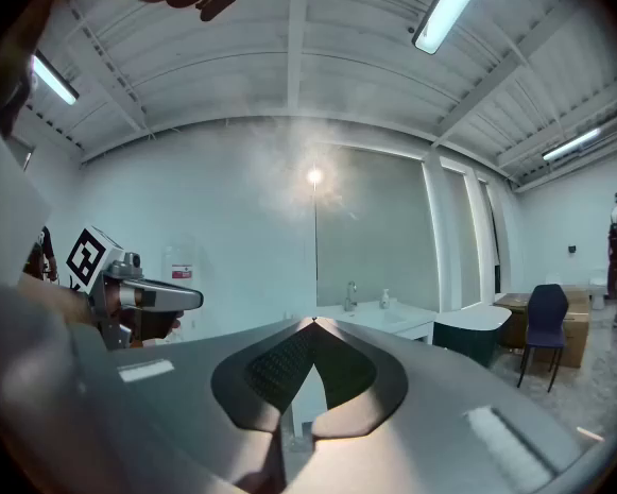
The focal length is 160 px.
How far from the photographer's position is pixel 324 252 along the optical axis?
1.529 m

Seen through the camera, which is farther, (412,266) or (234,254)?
(412,266)

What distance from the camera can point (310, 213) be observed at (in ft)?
4.632

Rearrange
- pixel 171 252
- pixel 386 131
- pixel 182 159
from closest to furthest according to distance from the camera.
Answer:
pixel 171 252 → pixel 182 159 → pixel 386 131

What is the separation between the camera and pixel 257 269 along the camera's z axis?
1305 millimetres

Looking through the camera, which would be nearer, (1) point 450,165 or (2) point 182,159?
(2) point 182,159

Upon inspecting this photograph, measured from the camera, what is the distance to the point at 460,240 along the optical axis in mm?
1706

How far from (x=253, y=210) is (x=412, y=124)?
6.937 feet

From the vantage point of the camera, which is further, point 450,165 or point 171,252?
point 450,165

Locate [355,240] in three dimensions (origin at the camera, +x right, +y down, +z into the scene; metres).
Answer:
(0.471, -0.064, 1.575)

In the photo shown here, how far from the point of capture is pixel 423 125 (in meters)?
1.473

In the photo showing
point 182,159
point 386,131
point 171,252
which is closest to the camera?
point 171,252

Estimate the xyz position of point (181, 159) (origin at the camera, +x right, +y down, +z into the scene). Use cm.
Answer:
(-140.0, -93.7, 136.7)

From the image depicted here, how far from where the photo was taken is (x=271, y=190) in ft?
4.617

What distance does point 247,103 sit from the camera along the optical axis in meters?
1.299

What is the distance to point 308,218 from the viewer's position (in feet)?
4.604

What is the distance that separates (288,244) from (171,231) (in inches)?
44.76

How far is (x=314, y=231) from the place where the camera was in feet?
4.567

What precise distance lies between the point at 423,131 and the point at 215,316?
3015mm

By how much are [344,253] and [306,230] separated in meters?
0.458

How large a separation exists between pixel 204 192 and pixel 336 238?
135.5cm

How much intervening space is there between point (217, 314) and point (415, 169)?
111.51 inches

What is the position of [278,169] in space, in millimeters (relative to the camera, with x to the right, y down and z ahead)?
(-291, -744, 1444)
